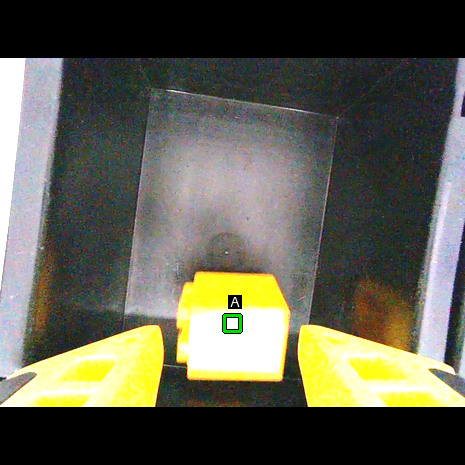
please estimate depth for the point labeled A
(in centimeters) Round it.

approximately 10 centimeters

